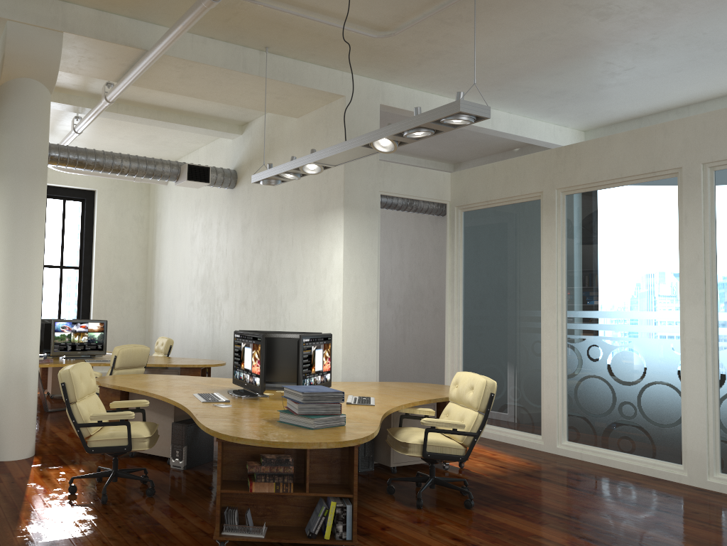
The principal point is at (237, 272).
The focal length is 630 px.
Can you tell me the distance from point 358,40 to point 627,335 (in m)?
4.15

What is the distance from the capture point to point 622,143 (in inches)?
254

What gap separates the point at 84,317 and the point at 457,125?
32.8 ft

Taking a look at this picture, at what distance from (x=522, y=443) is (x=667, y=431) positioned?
5.19 ft

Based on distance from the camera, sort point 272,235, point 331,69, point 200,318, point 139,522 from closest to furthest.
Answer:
point 139,522 → point 331,69 → point 272,235 → point 200,318

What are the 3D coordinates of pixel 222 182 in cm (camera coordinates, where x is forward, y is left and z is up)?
(1005, 24, 144)

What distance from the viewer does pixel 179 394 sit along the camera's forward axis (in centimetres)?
545

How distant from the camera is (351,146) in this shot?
17.6 feet

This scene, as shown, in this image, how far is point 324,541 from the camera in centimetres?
382

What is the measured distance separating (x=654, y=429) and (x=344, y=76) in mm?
5041

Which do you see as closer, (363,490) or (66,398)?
(66,398)

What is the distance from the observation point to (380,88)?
7972 mm

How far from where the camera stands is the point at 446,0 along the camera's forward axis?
5.91 meters

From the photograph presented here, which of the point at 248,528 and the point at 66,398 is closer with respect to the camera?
the point at 248,528

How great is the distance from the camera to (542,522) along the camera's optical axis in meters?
4.58

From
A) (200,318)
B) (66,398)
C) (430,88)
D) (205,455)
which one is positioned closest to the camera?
(66,398)

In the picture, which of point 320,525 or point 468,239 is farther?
point 468,239

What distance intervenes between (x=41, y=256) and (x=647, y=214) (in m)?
6.07

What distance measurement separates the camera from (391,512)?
473 centimetres

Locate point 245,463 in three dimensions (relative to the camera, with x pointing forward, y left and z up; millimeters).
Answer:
(4106, -49, -1239)

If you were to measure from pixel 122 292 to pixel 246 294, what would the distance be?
4564 millimetres

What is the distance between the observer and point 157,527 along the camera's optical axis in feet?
14.0

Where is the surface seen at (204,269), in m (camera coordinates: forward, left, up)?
(11.06, 0.58, 0.06)
